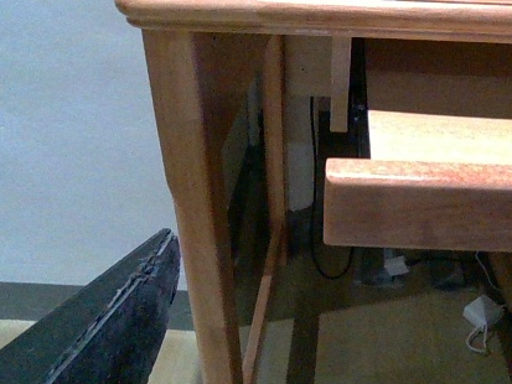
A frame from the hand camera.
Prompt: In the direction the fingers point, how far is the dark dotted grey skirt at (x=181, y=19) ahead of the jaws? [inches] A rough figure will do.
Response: Not in view

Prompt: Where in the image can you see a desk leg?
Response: (x=201, y=216)

